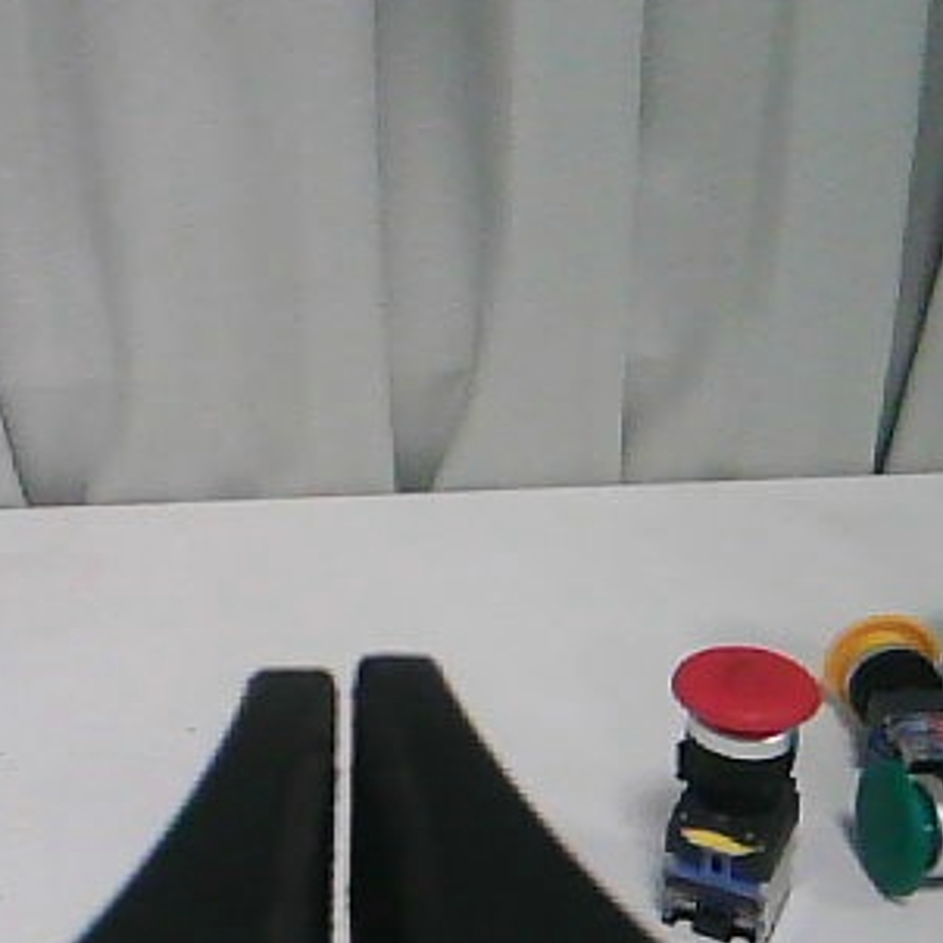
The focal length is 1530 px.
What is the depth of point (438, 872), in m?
0.090
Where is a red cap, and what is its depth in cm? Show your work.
Pixel: (747, 691)
Edge pixels: (672, 693), (819, 693)
Apparent size = 819 - 672 = 147 px
True size ~ 4.1 cm
Distance = focal length * true size / apparent size = 1530 * 4.1 / 147 = 42.7 cm
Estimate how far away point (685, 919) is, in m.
0.457
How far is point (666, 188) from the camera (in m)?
0.625
